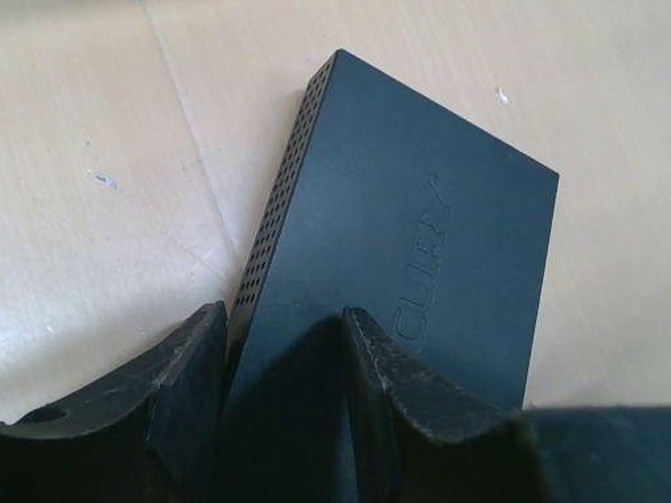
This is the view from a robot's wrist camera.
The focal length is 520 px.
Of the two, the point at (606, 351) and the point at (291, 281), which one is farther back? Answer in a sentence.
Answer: I think the point at (606, 351).
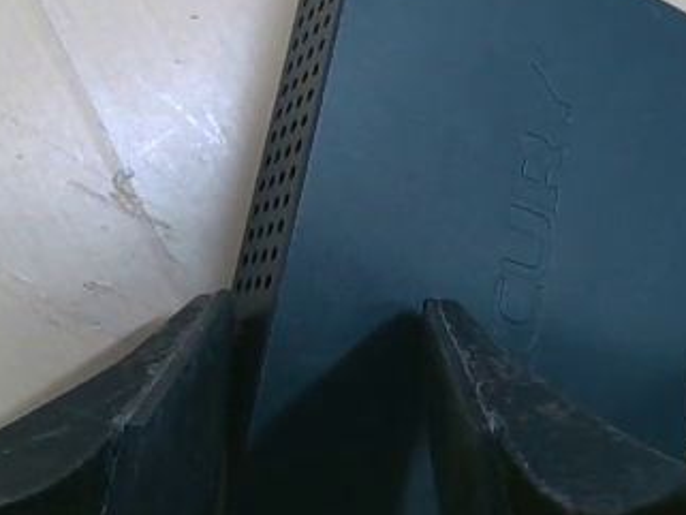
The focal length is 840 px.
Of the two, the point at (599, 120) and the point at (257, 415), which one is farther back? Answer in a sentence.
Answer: I think the point at (599, 120).
